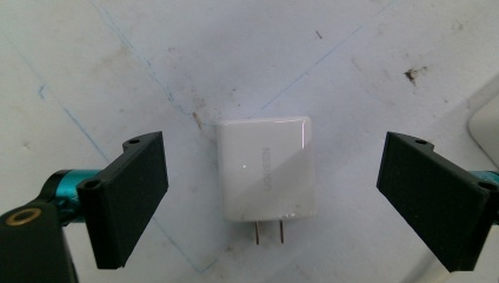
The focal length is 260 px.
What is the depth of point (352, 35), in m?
0.15
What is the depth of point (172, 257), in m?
0.15
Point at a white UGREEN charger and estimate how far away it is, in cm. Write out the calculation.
Pixel: (265, 162)
Edge pixels: (263, 119), (268, 220)
Span in pixels = sqrt((268 - 263)**2 + (220 - 119)**2) = 101 px
Actual span ~ 4.8 cm
Distance from the camera = focal length * actual span / span in pixels = 260 * 4.8 / 101 = 12.4 cm
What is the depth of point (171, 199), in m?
0.15
